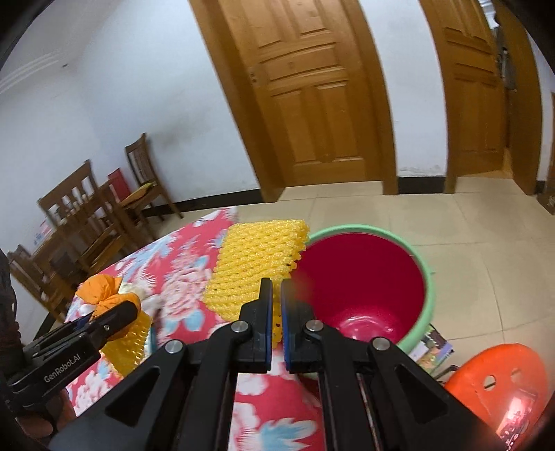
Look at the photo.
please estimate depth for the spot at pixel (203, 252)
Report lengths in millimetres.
It's 394 millimetres away.
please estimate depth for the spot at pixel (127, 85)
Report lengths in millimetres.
It's 1266 millimetres away.
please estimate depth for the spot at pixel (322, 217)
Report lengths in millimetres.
It's 1310 millimetres away.
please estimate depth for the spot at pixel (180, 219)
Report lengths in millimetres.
It's 1972 millimetres away.
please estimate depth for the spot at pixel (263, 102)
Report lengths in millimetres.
It's 1348 millimetres away.
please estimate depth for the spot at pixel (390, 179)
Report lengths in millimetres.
It's 1196 millimetres away.
